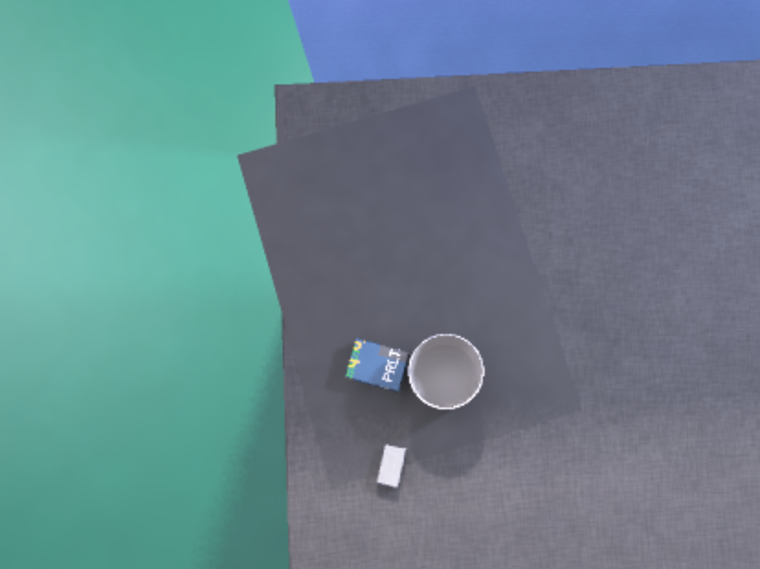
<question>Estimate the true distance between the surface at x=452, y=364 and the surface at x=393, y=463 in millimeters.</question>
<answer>112</answer>
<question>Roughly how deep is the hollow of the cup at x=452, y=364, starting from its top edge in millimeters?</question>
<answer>51</answer>
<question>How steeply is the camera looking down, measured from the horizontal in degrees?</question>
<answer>78</answer>
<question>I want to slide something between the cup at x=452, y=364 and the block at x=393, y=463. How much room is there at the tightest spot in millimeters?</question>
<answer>48</answer>
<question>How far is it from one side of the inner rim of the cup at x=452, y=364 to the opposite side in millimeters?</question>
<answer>67</answer>
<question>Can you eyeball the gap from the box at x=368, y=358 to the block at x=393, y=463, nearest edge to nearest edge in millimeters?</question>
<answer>52</answer>
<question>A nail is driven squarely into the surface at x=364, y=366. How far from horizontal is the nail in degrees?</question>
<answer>90</answer>
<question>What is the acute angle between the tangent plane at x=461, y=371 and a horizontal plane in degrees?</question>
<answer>0</answer>
